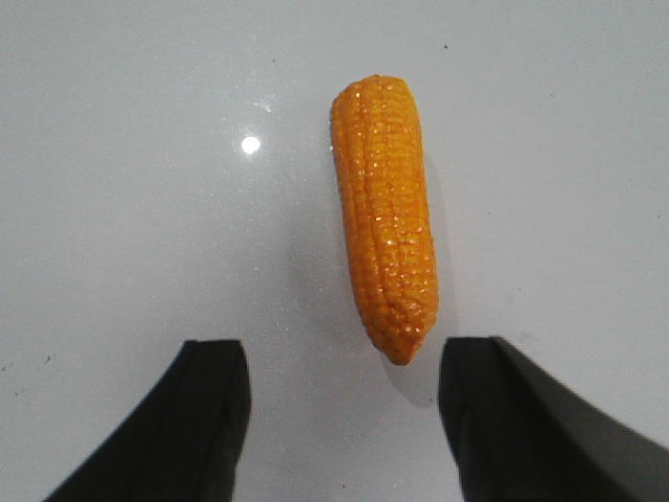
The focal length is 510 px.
real length of the orange-yellow kernelled corn cob at (x=388, y=214) = 13.2 centimeters
the orange-yellow kernelled corn cob at (x=388, y=214) width, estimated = 3.7 centimeters
the orange-yellow kernelled corn cob at (x=388, y=214) camera distance = 21.8 centimeters
